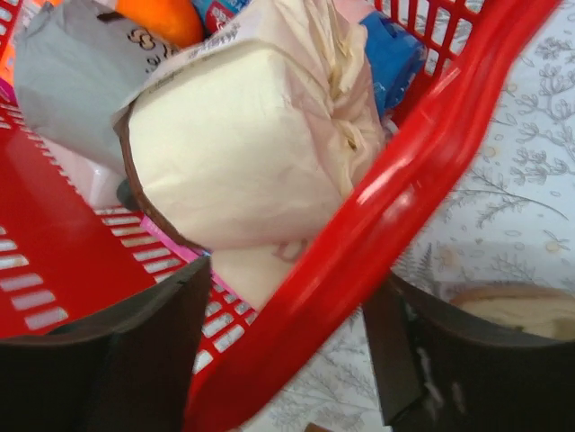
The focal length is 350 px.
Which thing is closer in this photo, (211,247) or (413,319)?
(413,319)

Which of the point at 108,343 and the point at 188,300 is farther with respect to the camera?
the point at 188,300

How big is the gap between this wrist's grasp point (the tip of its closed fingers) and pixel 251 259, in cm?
5.9

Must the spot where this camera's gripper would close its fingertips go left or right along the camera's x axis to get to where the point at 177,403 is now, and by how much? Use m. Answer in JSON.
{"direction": "left", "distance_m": 0.028}

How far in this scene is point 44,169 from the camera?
31.3 centimetres

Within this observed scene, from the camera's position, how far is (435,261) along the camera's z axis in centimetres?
30.9

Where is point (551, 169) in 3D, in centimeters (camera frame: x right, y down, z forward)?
(21.0, -4.0, 27.8)

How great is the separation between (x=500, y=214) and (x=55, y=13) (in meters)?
0.367

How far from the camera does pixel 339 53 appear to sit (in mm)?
156

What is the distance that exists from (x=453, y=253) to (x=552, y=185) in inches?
3.62

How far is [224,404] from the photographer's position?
4.38 inches

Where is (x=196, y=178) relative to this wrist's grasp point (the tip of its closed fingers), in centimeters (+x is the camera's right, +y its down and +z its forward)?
(-4.1, -3.8, 1.5)

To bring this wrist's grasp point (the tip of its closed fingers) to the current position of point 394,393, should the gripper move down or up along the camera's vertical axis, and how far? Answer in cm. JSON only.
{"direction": "down", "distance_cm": 2.4}

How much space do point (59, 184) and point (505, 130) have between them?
0.386m

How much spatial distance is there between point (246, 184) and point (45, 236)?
193 millimetres

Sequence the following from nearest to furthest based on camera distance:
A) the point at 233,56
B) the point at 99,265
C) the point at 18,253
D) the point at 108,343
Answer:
1. the point at 108,343
2. the point at 233,56
3. the point at 18,253
4. the point at 99,265

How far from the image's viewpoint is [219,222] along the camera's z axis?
178 mm

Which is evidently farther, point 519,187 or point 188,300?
point 519,187

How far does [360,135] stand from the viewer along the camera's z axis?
6.37 inches

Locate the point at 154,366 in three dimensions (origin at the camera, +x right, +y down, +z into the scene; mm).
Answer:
(-30, 33, 80)

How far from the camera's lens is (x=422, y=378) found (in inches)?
2.70

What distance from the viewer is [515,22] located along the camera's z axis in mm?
83

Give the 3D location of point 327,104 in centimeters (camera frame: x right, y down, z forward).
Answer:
(1.6, -4.8, 14.6)

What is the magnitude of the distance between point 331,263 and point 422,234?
0.238 metres

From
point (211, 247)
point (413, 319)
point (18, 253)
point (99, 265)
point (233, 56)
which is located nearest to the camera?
point (413, 319)

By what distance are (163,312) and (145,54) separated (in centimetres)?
22.4

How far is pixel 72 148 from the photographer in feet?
0.872
